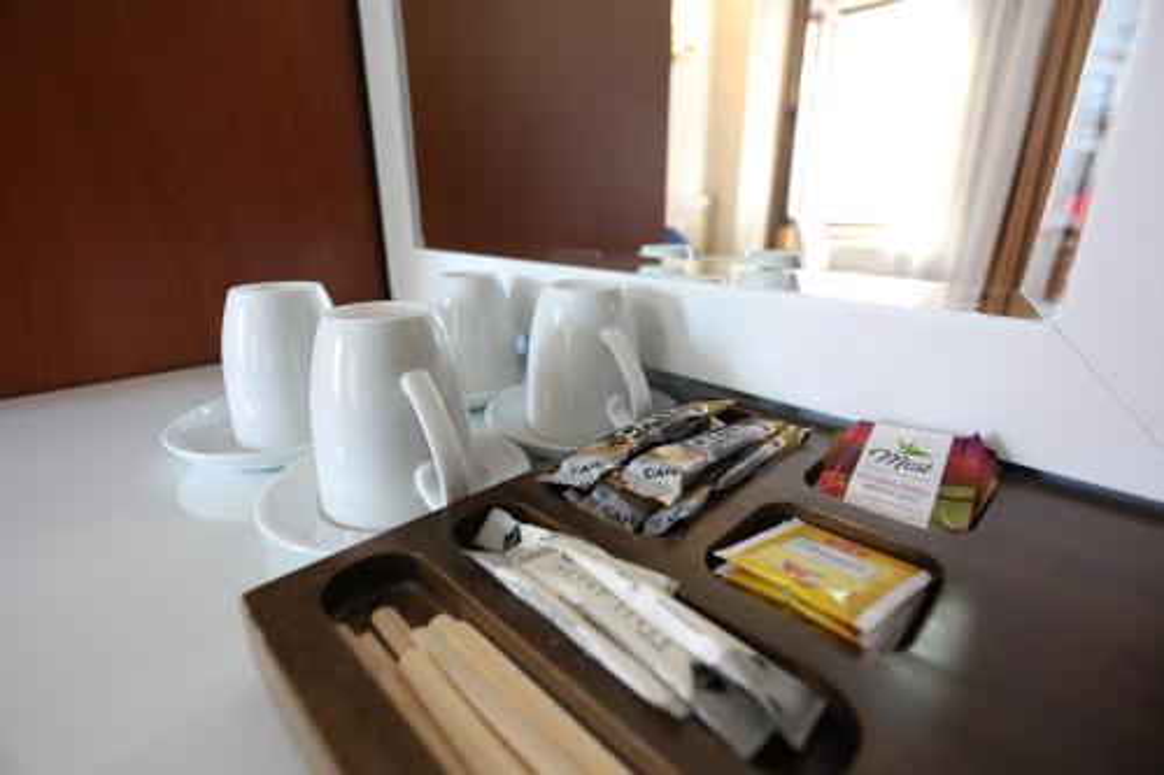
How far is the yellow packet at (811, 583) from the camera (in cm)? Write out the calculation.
Endpoints: (719, 549), (886, 634)
Actual size ~ 9.6 cm
Size in the image = sqrt((886 - 719)**2 + (634 - 549)**2) = 187 px
Focal length ~ 560 px
Depth = focal length * actual size / size in the image = 560 * 9.6 / 187 = 28.7 cm
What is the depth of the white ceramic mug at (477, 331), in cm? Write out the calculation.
Endpoints: (442, 272), (484, 407)
Actual size ~ 15.9 cm
Size in the image = sqrt((484 - 442)**2 + (407 - 272)**2) = 141 px
Depth = focal length * actual size / size in the image = 560 * 15.9 / 141 = 63.1 cm
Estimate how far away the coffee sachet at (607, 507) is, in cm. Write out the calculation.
Endpoints: (566, 490), (642, 529)
Actual size ~ 5.3 cm
Size in the image = sqrt((642 - 566)**2 + (529 - 490)**2) = 85 px
Depth = focal length * actual size / size in the image = 560 * 5.3 / 85 = 34.9 cm
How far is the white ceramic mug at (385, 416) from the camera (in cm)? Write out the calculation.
Endpoints: (387, 301), (387, 529)
Actual size ~ 15.0 cm
Size in the image = 529 - 301 = 228 px
Depth = focal length * actual size / size in the image = 560 * 15.0 / 228 = 36.8 cm
